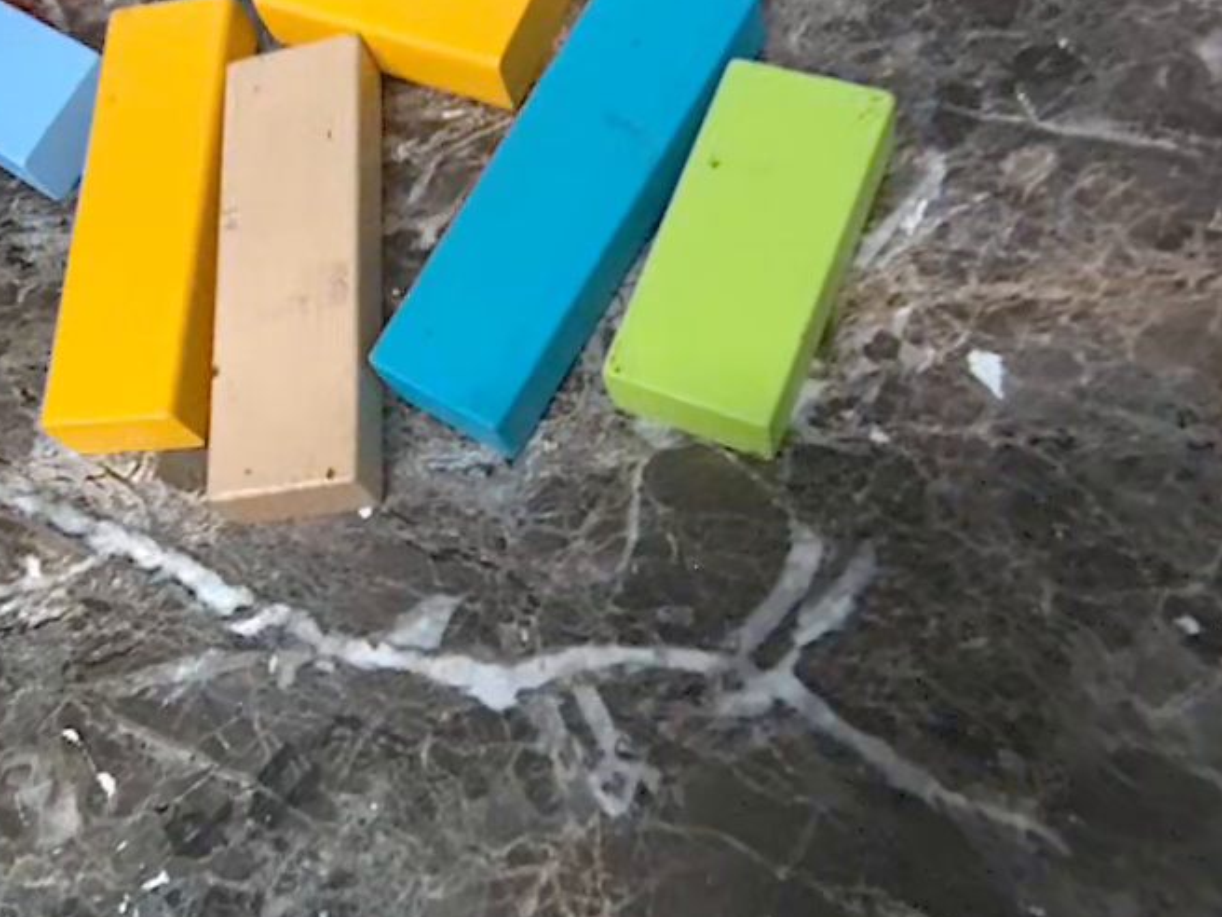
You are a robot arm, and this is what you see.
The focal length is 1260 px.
How wide is the tan block at pixel (300, 112), for grasping purposes?
1.3 in, roughly.
Estimate depth: the tan block at pixel (300, 112).
The tan block at pixel (300, 112) sits about 9.8 in away.
How much does the tan block at pixel (300, 112) measure along its longest side?
I make the tan block at pixel (300, 112) about 3.6 in.
